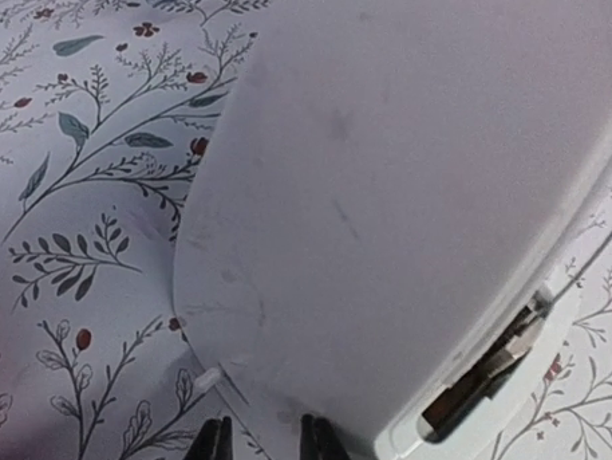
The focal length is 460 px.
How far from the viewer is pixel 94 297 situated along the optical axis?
15.7cm

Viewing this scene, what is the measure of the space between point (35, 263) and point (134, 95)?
0.346 feet

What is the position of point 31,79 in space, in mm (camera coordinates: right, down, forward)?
(-153, -83, 214)

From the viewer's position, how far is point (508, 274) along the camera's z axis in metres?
0.060

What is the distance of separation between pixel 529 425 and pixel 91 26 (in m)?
0.321

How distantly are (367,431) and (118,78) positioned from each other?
21.7 centimetres

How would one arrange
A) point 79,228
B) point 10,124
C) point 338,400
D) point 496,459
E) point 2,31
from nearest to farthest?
point 338,400, point 496,459, point 79,228, point 10,124, point 2,31

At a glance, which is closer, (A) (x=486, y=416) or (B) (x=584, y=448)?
(A) (x=486, y=416)

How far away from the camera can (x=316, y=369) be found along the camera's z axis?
9.6 centimetres

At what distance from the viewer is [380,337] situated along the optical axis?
0.080 meters

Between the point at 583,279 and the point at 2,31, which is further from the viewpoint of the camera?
the point at 2,31

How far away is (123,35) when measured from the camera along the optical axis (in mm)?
247

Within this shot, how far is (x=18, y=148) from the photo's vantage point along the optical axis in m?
0.186

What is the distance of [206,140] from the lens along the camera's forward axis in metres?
0.211

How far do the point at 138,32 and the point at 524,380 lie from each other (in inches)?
10.59

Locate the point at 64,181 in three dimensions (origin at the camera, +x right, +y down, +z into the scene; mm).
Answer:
(-106, -21, 182)

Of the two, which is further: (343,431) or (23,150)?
(23,150)

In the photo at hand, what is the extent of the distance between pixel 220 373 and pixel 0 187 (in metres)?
0.130

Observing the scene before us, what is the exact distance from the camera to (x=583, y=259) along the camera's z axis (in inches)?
8.49

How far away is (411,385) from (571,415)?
0.140 metres

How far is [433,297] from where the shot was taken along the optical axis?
0.230 feet

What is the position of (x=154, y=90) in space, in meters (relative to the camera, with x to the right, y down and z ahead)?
(-0.079, -0.073, 0.224)

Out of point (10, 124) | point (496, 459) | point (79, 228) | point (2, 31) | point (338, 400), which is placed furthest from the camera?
point (2, 31)
